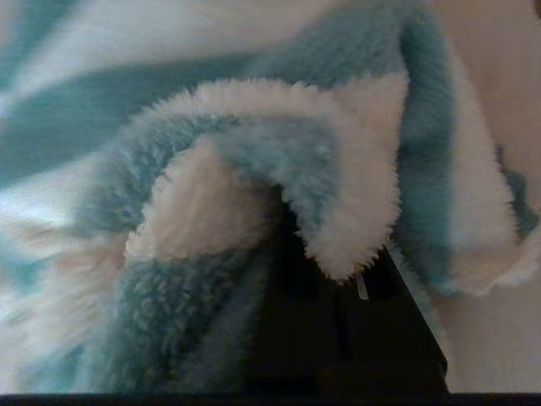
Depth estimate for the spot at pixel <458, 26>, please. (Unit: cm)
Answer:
12.5
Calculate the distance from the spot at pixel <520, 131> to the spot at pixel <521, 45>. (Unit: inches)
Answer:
1.1
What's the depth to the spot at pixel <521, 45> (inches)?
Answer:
4.6
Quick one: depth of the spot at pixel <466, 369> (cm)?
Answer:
13.0
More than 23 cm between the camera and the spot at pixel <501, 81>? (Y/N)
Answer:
N
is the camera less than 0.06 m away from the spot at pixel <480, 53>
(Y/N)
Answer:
N
